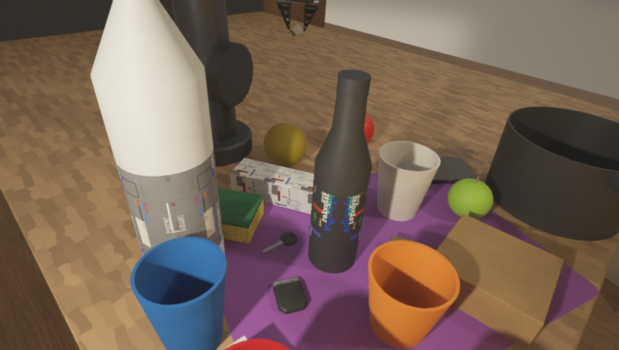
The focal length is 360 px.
distance from the surface at <412, 274> to the cup near <403, 184>? Report lengths in centimeters. Round it. Tell me briefly.
Best guess: 13 centimeters.
Quick one: the surface at <146, 309> nearer the lens than the key near <284, 240>? Write 1 for yes and 0 for no.
1
Which would the camera see as farther away: the surface at <190, 53> or the surface at <222, 216>? Tell me briefly.
The surface at <222, 216>, I'd say.
Is it the case that the surface at <196, 37> lies farther from the camera than the surface at <412, 274>? Write 1 for yes and 0 for no.
1
How far off is the cup near <403, 184> from whoever took this picture? Report lengths in centimeters. Round it. Answer in a sentence.
The camera is 47 centimeters from the cup near <403, 184>.
What's the range from the camera to the surface at <179, 48>? Report lengths in centimeters. Round it. Tell me briefly.
Close to 28 centimeters.
How far apart, point to point, are the key near <284, 240> and the surface at <190, 53>? Report lengths in centimeters. Round it. Tell me briefly.
Around 26 centimeters, point to point.
